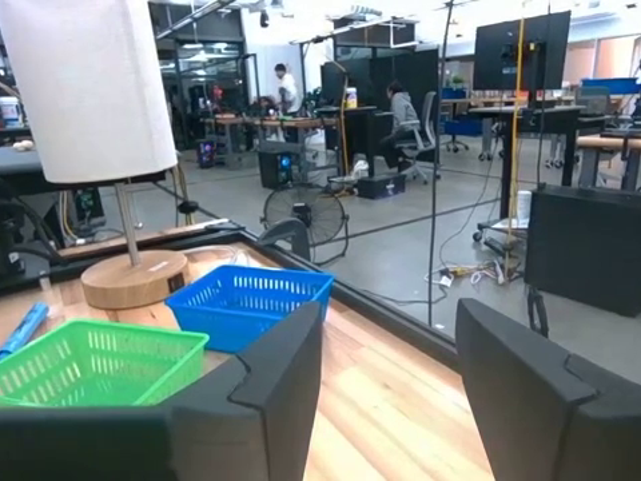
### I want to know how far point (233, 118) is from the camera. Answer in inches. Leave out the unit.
199.6

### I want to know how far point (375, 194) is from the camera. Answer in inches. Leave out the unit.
189.7

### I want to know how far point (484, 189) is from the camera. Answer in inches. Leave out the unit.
188.1

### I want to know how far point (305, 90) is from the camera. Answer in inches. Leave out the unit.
193.3

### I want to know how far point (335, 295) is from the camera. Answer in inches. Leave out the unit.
22.3

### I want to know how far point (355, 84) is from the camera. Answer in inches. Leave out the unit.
192.7

